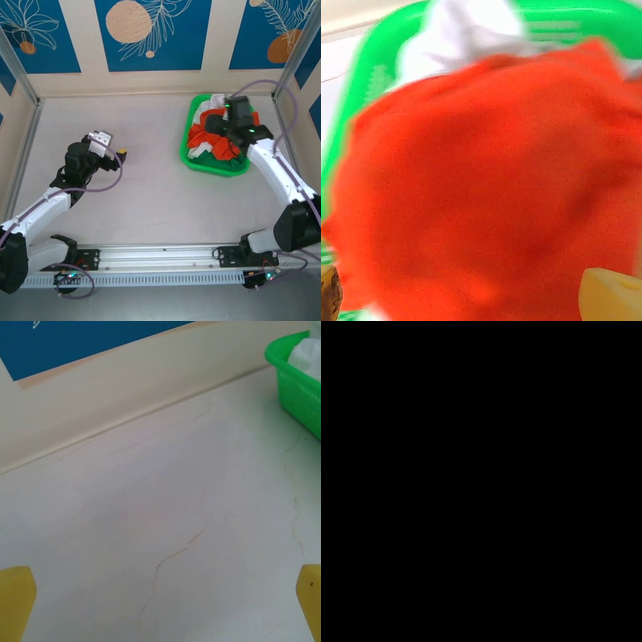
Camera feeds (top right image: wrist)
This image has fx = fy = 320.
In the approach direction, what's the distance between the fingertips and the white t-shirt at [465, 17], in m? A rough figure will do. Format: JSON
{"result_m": 0.23}
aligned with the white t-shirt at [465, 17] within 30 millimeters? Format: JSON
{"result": false}
